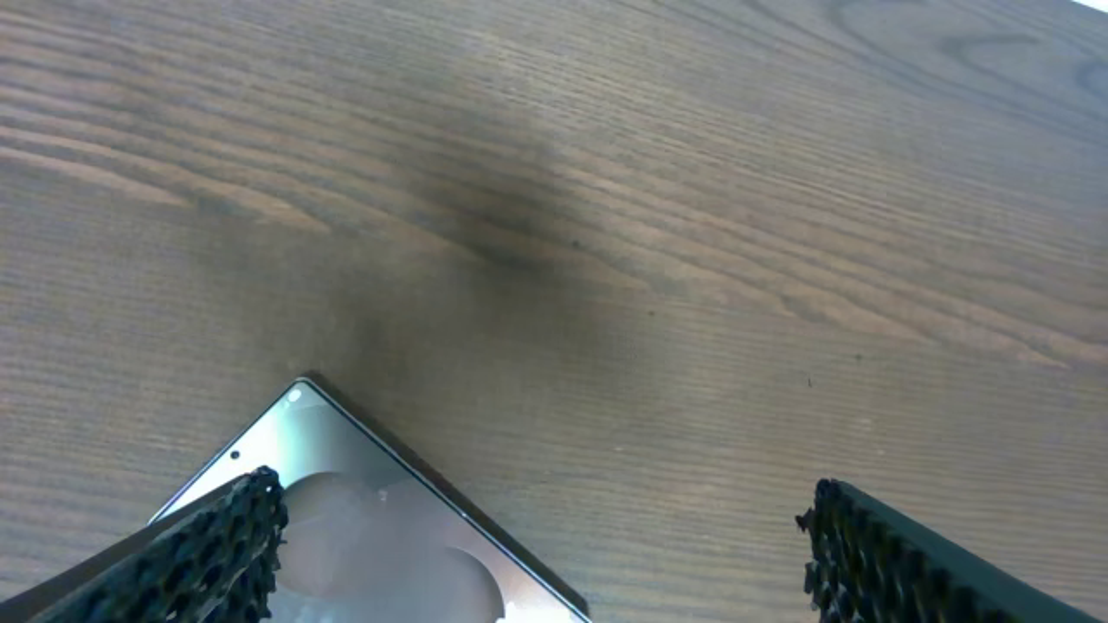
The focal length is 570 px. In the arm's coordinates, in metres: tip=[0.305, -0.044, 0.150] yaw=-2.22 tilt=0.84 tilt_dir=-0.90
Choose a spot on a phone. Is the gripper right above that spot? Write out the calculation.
Phone: pixel (393, 552)
Going straight down, the gripper lands at: (460, 513)
Error right in the image ≈ -0.025 m
Error up in the image ≈ -0.015 m
Image right, in the arm's axes = (cos(yaw), sin(yaw)) = (cos(-2.22), sin(-2.22)) = (-0.605, -0.797)
Image up, in the arm's axes = (-sin(yaw), cos(yaw)) = (0.797, -0.605)
Move = error right * image right + error up * image up = -0.025 * (-0.605, -0.797) + (-0.015) * (0.797, -0.605) = (0.003, 0.029) m
Goal = tip + move = (0.305, -0.044) + (0.003, 0.029) = (0.308, -0.015) m
Length of the move = sqrt(0.003^2 + 0.029^2) = 0.029 m
Lined up (within 0.02 m)? 0.029 >= 0.02, so no
